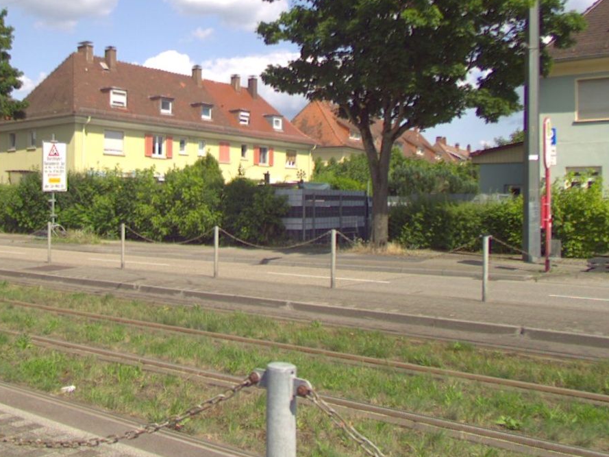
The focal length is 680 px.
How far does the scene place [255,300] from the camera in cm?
1055

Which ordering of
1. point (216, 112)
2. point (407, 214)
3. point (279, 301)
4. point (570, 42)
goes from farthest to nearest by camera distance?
1. point (216, 112)
2. point (407, 214)
3. point (570, 42)
4. point (279, 301)

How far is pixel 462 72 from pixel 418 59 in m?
1.27

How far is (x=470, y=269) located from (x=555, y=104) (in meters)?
9.32

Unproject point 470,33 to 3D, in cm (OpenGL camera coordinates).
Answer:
(413, 486, -1849)

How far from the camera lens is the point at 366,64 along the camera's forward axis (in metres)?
19.4

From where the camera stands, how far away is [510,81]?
2212 cm

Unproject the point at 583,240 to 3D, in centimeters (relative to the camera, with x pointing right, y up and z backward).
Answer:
(772, -27, -2168)

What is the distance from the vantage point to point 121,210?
91.2 ft

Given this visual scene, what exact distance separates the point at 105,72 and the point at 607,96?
1156 inches

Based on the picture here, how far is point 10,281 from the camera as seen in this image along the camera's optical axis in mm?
13195

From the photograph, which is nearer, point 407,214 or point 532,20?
point 532,20

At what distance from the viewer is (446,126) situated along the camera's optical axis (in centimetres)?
2102

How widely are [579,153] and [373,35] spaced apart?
9728 millimetres

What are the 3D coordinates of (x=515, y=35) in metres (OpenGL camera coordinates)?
(6.10, 5.61, -21.76)

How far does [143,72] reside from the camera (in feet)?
154

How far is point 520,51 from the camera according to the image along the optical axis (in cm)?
2210

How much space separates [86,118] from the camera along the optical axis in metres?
37.3

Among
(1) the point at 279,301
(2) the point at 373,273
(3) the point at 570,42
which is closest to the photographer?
(1) the point at 279,301

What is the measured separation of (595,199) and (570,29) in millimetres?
4729

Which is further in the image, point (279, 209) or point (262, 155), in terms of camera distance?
point (262, 155)

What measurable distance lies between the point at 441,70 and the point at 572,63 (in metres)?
7.71
